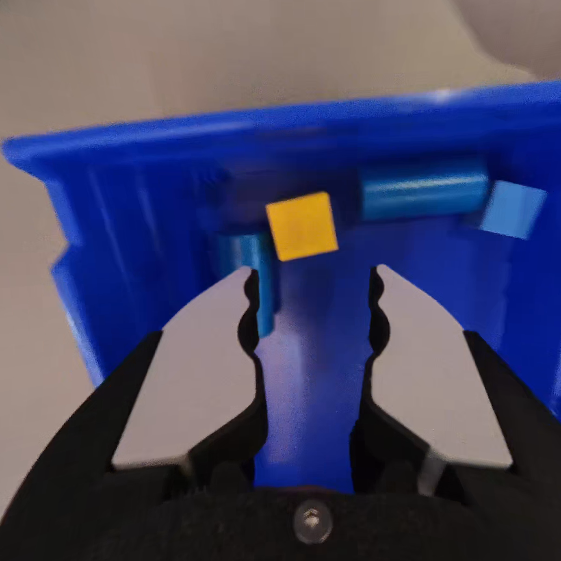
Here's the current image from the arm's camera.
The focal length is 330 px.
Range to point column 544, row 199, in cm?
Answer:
That's 15.5 centimetres.
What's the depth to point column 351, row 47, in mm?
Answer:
Point column 351, row 47 sits about 168 millimetres away.
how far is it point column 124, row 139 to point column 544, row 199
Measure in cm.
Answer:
I get 18.8 centimetres.
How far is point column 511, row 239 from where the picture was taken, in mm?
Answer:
Around 183 millimetres.
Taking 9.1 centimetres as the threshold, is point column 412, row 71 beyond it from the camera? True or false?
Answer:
true
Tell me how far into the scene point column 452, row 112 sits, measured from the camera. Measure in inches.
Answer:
Maybe 3.4 inches.
